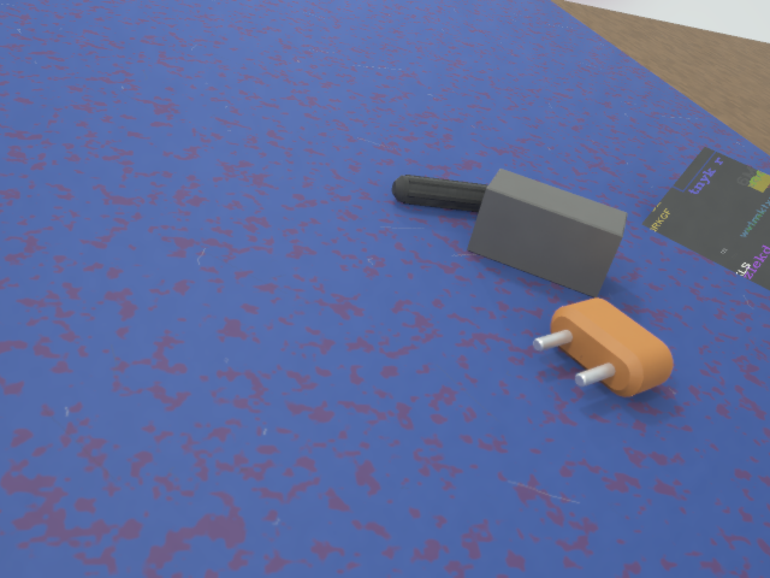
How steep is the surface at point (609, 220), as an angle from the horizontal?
0 deg

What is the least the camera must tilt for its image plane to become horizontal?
59 deg

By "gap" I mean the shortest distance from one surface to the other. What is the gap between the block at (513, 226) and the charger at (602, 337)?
27 mm

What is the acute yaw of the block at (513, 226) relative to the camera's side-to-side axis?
20 deg

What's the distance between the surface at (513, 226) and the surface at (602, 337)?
69 mm

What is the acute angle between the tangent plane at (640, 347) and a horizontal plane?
4 deg

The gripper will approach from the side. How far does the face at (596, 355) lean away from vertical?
0 deg

